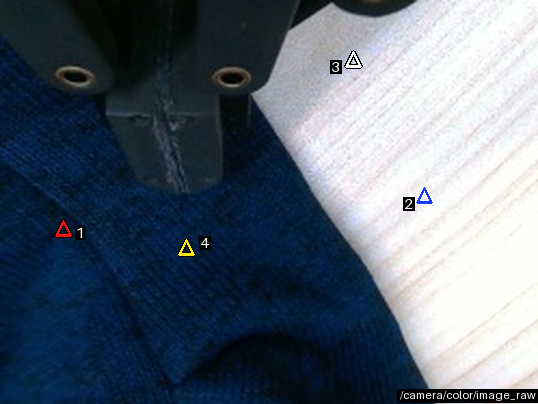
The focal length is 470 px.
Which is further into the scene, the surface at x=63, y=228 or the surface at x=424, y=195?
the surface at x=424, y=195
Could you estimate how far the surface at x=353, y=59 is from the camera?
11.3 cm
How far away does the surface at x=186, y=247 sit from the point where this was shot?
10.5 cm
